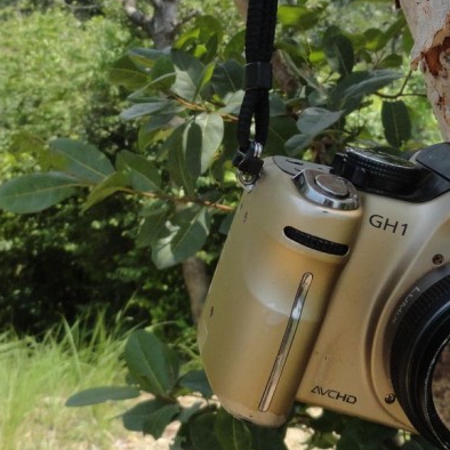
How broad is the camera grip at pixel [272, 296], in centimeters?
3.4 cm

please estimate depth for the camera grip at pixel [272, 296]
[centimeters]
24.0 cm

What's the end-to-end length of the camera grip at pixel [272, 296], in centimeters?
7.6 cm

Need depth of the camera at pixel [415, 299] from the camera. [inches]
9.0 in

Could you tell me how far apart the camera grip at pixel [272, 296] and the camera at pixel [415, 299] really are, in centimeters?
4.0 cm

